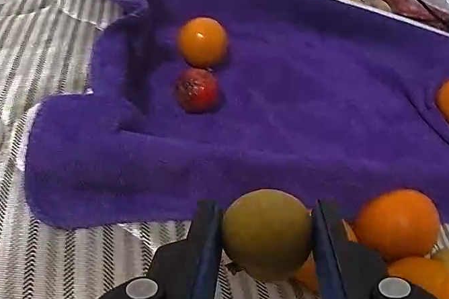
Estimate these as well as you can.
Question: If this photo were flipped vertically, which side of the greenish-yellow fruit at (267,234) would the small red fruit at (197,91) appear on, left or right?
Answer: Left

Question: Suppose the image is mirrored top-to-bottom; is the greenish-yellow fruit at (267,234) then positioned higher in it than the orange fruit at (202,40)?
Answer: Yes

Question: Would it be wrong to deny that the greenish-yellow fruit at (267,234) is to the right of the small red fruit at (197,91), from the camera's perspective?
Answer: Yes

Question: Treated as a south-up map, would the greenish-yellow fruit at (267,234) lie to the south of the small red fruit at (197,91)?
Answer: No

